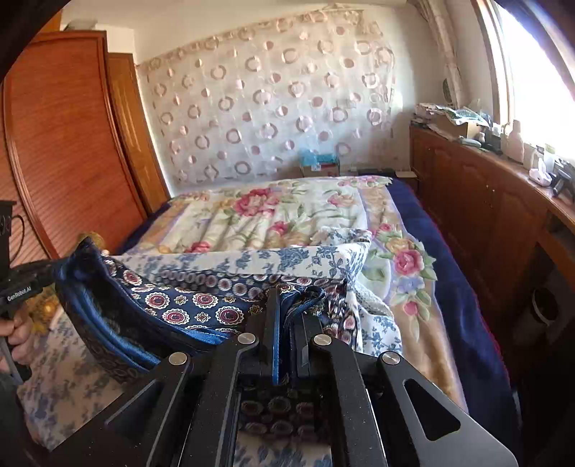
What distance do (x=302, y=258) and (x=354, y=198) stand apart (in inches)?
32.41

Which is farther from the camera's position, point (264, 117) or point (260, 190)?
point (264, 117)

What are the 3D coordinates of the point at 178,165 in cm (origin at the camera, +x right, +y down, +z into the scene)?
(-108.6, -77.3, 207.5)

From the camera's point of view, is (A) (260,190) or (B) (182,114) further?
(B) (182,114)

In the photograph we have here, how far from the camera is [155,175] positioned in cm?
201.4

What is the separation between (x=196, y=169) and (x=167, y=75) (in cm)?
107.5

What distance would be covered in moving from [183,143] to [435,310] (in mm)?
2328

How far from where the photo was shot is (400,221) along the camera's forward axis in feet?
2.709

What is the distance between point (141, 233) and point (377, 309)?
1161 mm

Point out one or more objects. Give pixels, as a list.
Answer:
- wardrobe [65, 144]
- garment [187, 305]

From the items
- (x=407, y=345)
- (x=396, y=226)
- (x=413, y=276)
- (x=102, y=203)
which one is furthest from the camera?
(x=102, y=203)

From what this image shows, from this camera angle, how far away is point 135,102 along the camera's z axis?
1.559 m

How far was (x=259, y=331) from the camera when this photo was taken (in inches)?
3.22

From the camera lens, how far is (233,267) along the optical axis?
1.130 feet

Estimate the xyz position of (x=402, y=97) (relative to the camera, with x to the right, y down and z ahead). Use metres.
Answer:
(1.071, -1.251, 1.446)

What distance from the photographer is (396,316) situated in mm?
497

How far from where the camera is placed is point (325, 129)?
5.724 ft

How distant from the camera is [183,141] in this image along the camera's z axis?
75.45 inches
